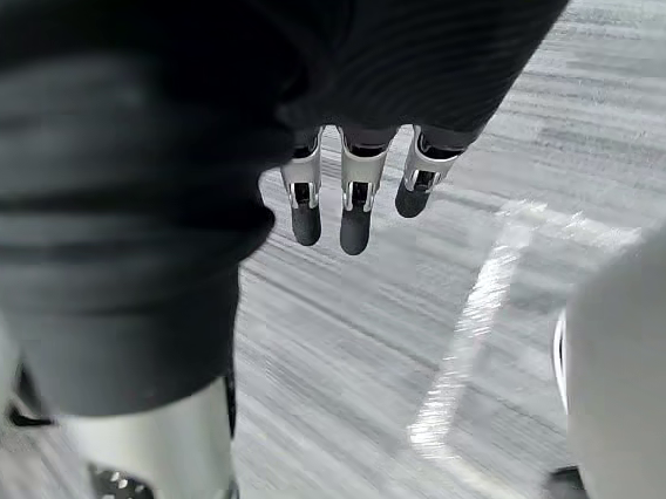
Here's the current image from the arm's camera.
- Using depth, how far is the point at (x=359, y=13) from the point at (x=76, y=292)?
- Approximately 58 mm.
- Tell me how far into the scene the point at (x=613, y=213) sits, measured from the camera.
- Roughly 507 mm.
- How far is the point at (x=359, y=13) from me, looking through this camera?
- Depth: 57 mm.
